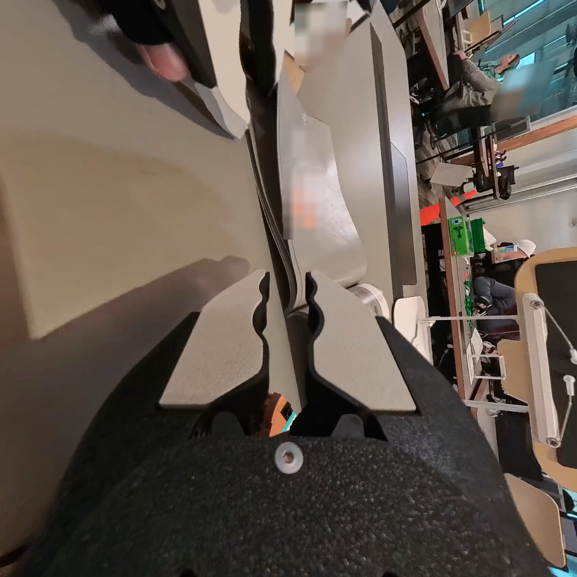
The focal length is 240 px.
[request] 6cm: is the point at (x=102, y=111) farther than that from the camera?
A) No
B) Yes
[reply] B
[request] 6cm: is the point at (x=34, y=300) farther than that from the camera?
A) No
B) Yes
[reply] B
[request] 16cm: is the point at (x=363, y=253) farther than that from the camera?
A) No
B) Yes
[reply] B
[request] 8cm: is the point at (x=48, y=60) farther than that from the camera?
A) Yes
B) No
[reply] A
[request] 6cm: is the point at (x=258, y=272) farther than that from the camera?
A) No
B) Yes
[reply] B
[request] 10cm: is the point at (x=212, y=456) farther than that from the camera?
A) No
B) Yes
[reply] A
